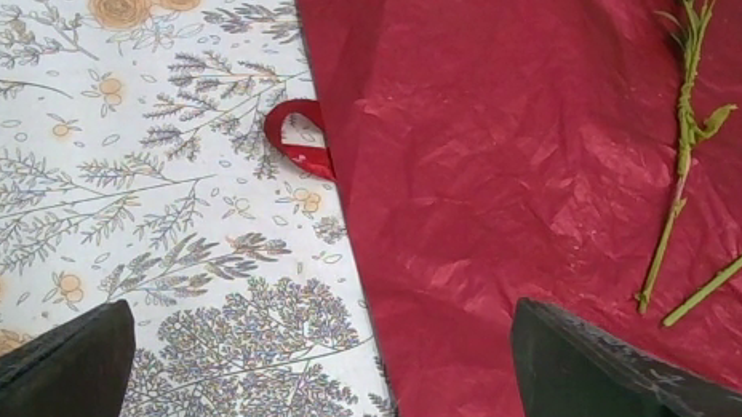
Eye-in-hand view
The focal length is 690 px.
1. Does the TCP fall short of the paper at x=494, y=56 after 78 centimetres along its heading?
no
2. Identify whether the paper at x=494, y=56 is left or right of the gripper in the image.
right
